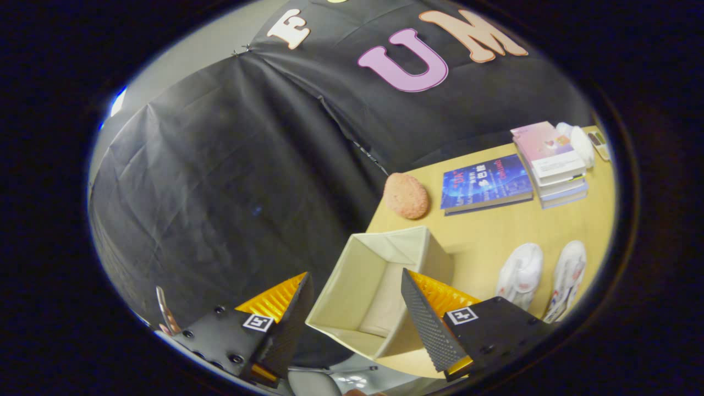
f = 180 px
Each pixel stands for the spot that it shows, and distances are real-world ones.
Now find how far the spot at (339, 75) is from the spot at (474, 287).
Approx. 95.4 cm
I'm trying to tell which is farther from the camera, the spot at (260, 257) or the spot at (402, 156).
The spot at (402, 156)
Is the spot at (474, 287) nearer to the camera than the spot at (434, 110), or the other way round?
The spot at (474, 287)
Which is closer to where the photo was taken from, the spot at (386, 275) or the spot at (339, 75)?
The spot at (386, 275)
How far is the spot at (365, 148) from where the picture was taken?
Approx. 86.6 cm
